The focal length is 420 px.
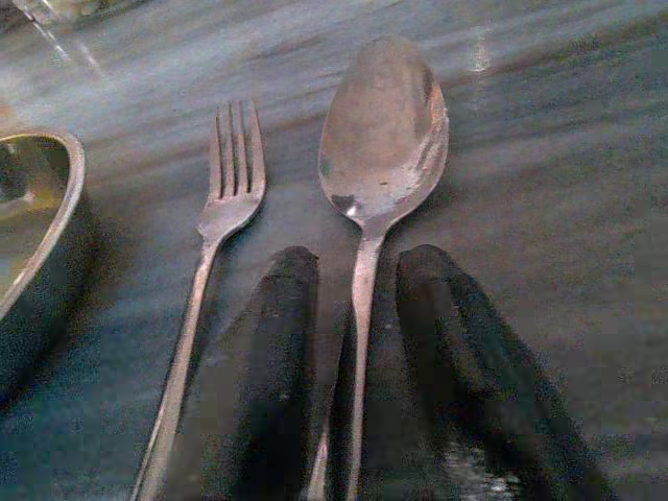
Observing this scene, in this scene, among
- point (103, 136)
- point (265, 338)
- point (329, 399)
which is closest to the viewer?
point (265, 338)

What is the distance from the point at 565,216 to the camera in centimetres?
9.5

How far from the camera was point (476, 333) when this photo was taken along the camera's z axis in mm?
72

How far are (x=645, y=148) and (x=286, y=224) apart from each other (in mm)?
92

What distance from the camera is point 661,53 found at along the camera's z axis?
116 mm

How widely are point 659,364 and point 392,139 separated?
0.288 ft

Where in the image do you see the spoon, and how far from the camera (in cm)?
(382, 124), 13.2 cm

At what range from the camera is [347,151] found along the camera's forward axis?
5.26 inches

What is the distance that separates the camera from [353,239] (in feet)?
0.384

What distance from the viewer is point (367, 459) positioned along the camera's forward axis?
8.4 cm

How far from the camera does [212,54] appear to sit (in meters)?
0.226

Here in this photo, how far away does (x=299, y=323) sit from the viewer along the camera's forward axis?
0.073 meters

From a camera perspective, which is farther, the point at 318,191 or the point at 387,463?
the point at 318,191

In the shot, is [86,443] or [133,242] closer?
[86,443]

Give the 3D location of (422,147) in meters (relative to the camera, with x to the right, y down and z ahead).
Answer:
(0.027, -0.029, 0.128)

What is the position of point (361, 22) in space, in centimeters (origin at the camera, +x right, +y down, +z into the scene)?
(1.3, -10.0, 18.8)

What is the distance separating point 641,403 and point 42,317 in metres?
0.142

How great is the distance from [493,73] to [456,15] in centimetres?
4.5
